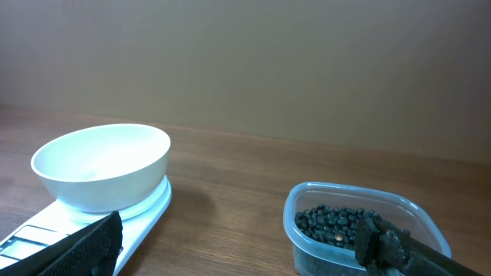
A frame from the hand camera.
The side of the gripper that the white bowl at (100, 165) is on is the left.
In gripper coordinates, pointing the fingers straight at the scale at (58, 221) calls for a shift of 24 cm to the left and 16 cm down.
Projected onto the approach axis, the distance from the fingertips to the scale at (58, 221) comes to 17 cm.
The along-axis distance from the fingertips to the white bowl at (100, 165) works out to 26 cm.
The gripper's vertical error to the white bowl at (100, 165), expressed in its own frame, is 13 cm down.
